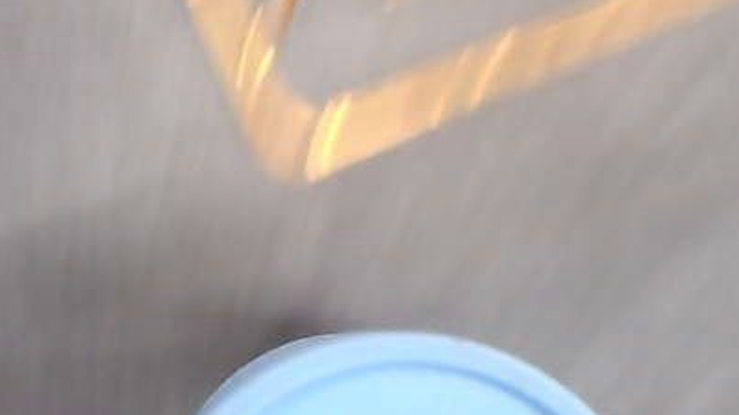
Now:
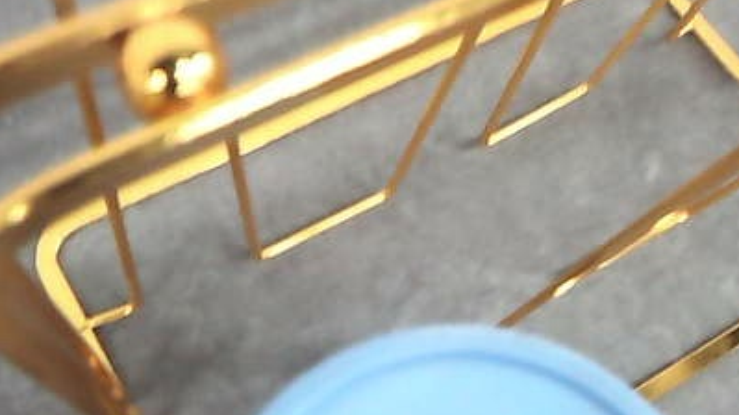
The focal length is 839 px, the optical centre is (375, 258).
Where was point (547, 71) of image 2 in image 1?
out of view
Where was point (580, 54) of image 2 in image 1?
out of view
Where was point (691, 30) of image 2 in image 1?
out of view
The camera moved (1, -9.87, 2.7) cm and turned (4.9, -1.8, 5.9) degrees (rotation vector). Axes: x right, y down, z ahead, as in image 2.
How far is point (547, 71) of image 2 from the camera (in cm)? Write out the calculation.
Same point in image 1: out of view, so can't triangulate
Estimated depth ≈ 28.4 cm
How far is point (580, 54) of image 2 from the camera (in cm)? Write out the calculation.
Same point in image 1: out of view, so can't triangulate
Estimated depth ≈ 28.8 cm
